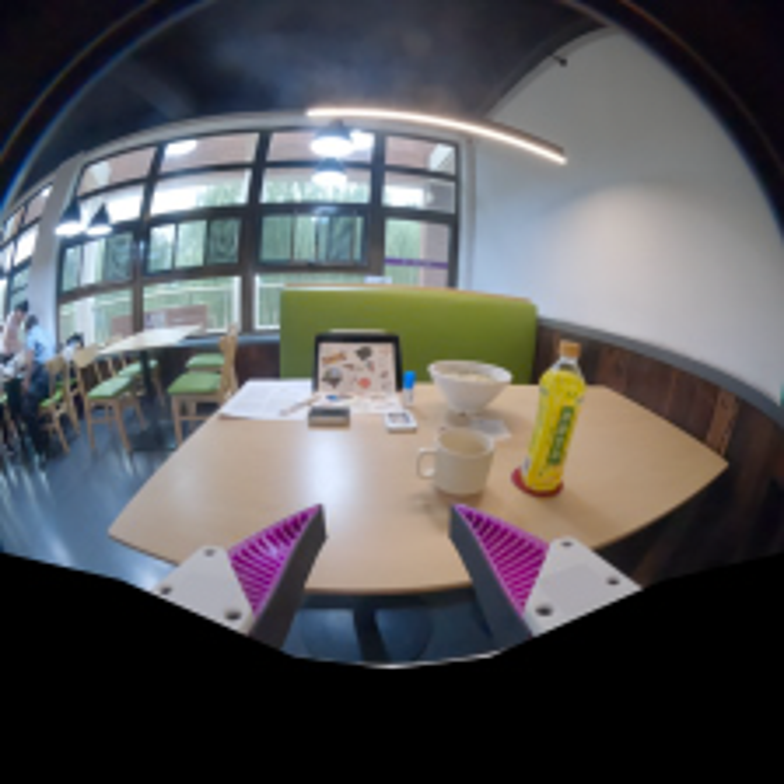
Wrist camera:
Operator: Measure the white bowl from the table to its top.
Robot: 0.099m
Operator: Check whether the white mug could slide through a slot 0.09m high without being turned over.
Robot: Yes
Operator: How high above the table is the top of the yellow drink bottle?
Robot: 0.214m
